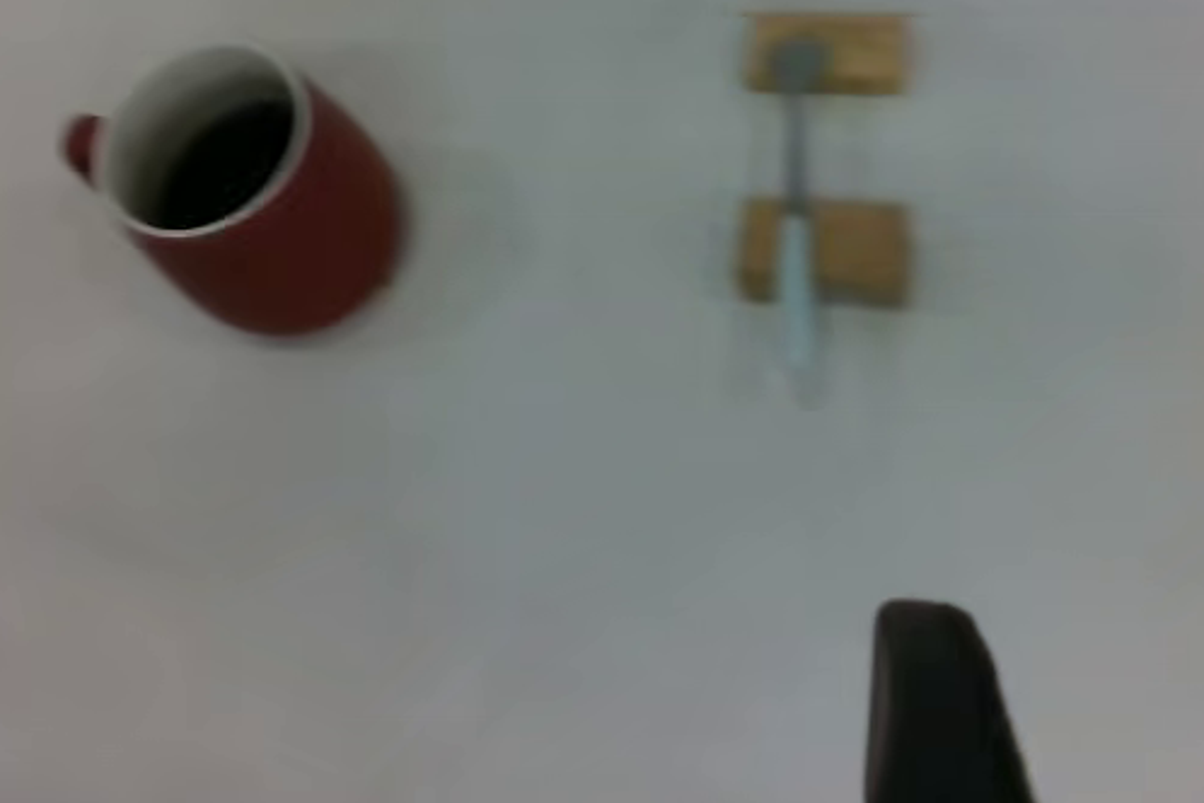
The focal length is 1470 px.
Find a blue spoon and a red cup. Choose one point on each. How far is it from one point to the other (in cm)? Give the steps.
Blue spoon: at (796, 228), depth: about 51.9 cm
Red cup: at (264, 201), depth: about 49.5 cm
Offset across the image: about 18.1 cm
Depth offset = 51.9 - 49.5 = 2.4 cm
Straight-line distance = sqrt(offset across the image^2 + depth offset^2) = sqrt(18.1^2 + 2.4^2) = 18.3 cm
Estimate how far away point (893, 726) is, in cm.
10.0
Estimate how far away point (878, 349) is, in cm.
52.6
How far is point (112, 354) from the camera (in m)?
0.586
